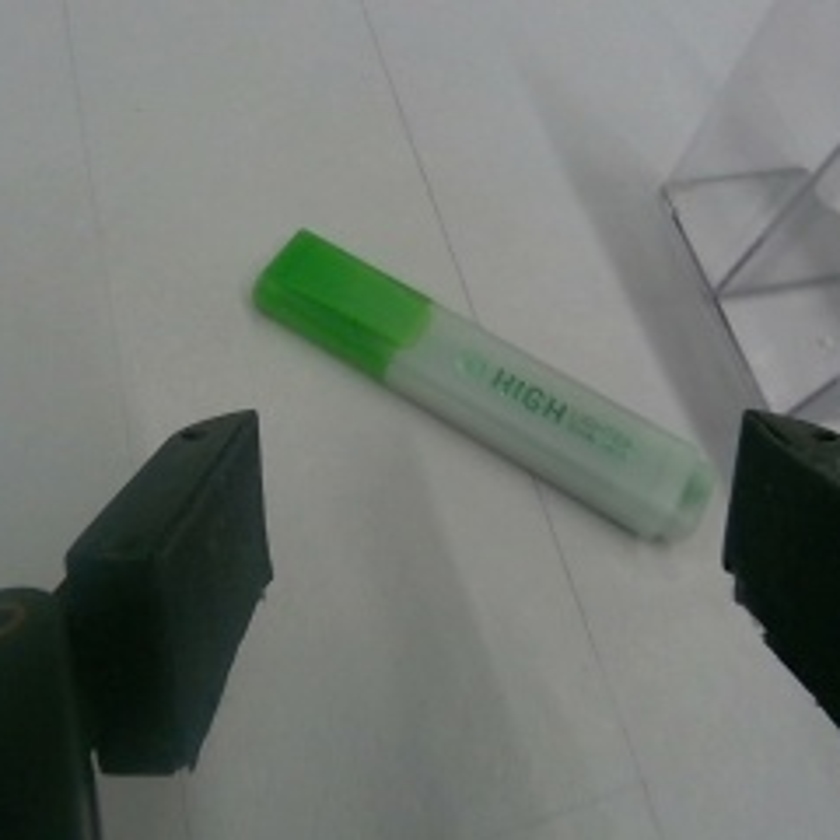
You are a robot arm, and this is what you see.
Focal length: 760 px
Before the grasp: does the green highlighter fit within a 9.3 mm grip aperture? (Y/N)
N.
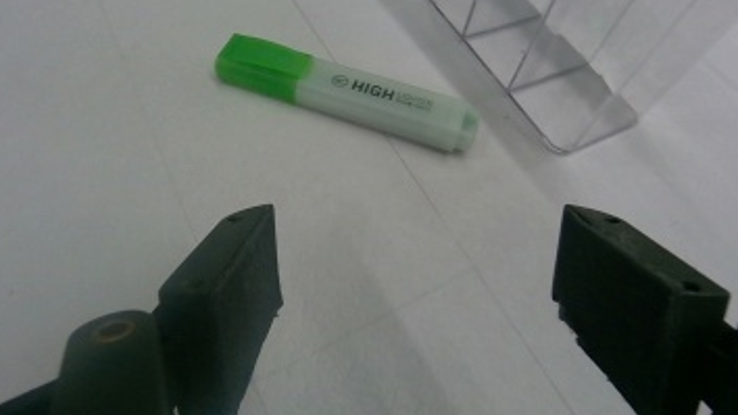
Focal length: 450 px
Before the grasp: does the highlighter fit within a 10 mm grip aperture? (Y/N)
N.
